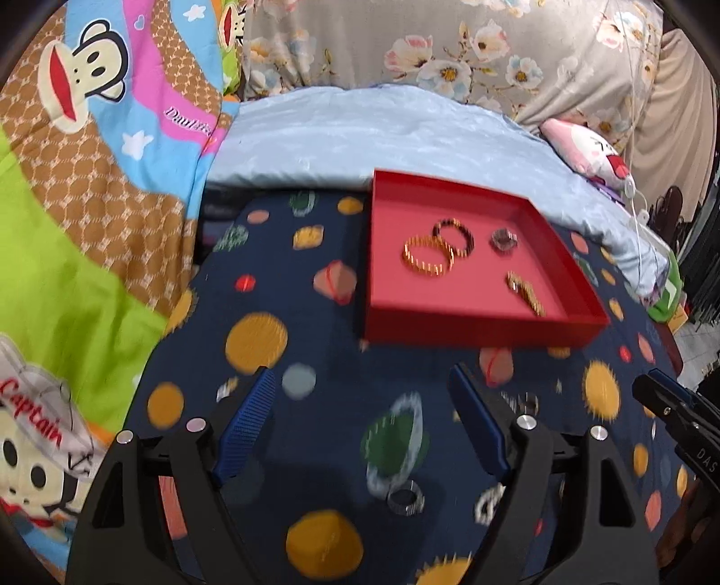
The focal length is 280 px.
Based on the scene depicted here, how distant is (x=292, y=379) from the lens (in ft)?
0.629

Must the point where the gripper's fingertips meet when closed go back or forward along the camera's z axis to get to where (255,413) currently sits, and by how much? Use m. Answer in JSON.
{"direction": "back", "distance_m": 0.040}

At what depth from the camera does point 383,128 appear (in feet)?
1.793

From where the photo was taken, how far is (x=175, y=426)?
0.151m

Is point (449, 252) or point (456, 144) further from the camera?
point (456, 144)

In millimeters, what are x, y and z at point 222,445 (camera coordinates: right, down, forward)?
(-40, 44, 64)

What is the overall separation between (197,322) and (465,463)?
0.245 m

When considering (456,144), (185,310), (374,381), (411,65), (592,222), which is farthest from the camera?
(411,65)

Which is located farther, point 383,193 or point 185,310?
point 383,193

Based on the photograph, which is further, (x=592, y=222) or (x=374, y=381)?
(x=592, y=222)

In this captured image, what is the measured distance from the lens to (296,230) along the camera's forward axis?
0.320 m

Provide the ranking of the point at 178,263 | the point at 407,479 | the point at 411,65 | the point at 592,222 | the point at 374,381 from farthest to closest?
1. the point at 411,65
2. the point at 592,222
3. the point at 178,263
4. the point at 374,381
5. the point at 407,479

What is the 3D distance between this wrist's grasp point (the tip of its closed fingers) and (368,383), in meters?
0.073

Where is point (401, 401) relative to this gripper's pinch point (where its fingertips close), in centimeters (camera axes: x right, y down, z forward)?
(3.0, 4.4, 5.7)

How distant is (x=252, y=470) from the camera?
0.464 feet

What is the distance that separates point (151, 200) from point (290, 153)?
22.5cm

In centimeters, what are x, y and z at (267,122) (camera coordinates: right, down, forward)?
(-21.2, -39.1, 52.6)

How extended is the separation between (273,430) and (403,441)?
8.8 centimetres

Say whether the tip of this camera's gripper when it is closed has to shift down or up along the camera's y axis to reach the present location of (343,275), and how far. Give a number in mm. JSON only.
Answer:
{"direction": "up", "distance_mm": 51}

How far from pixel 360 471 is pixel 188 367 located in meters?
0.152

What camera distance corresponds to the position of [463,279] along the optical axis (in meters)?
0.282

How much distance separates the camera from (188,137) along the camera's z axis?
0.354 m

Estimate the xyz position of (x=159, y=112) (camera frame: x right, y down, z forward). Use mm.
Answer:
(-351, -315, 310)

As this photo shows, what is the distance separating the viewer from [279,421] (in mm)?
169

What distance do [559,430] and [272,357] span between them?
0.815ft

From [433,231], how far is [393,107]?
28.13 inches

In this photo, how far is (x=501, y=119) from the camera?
883 millimetres
